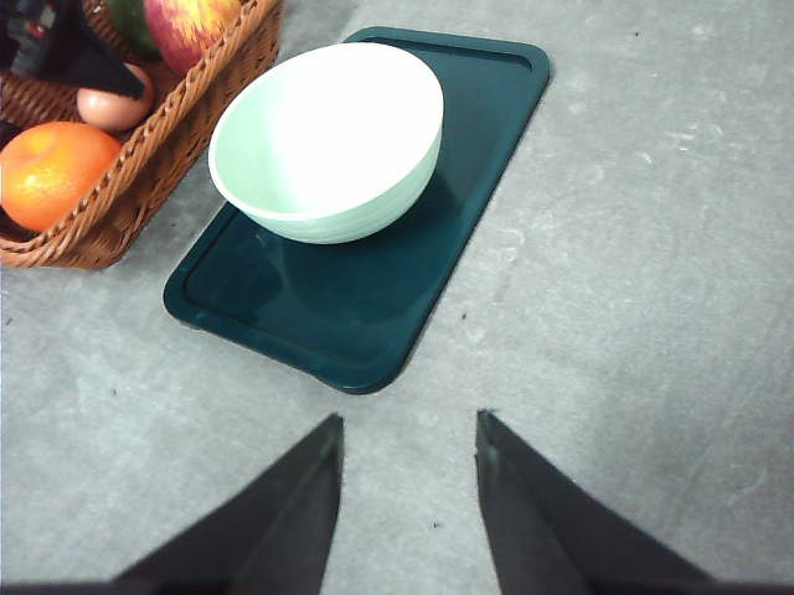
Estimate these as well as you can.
camera to the wicker basket distance pls
=> Approximately 34.2 centimetres.
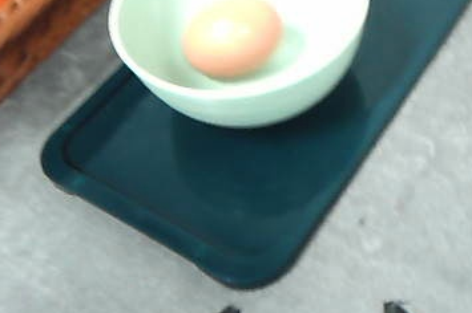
camera to the egg distance pls
=> Approximately 32.9 centimetres.
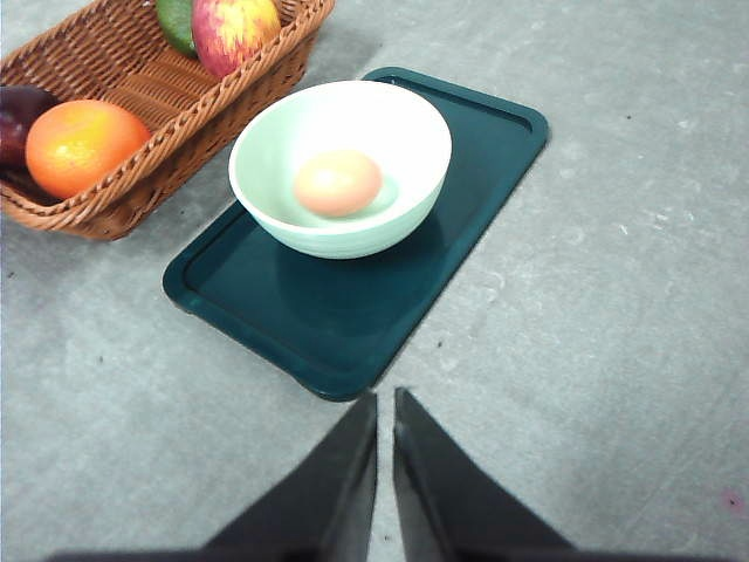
camera to the egg distance pls
=> Approximately 33.9 centimetres.
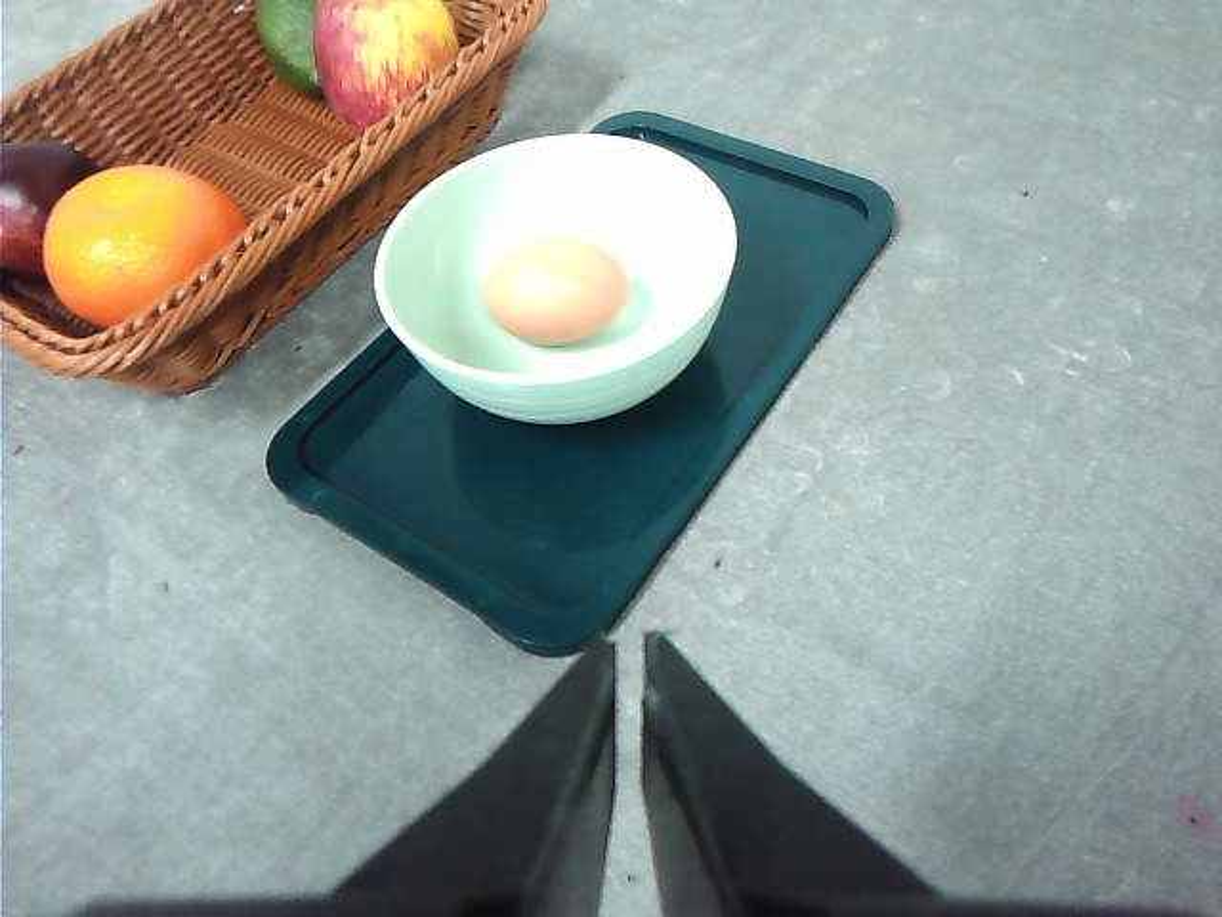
camera to the egg distance pls
=> Approximately 33.7 centimetres.
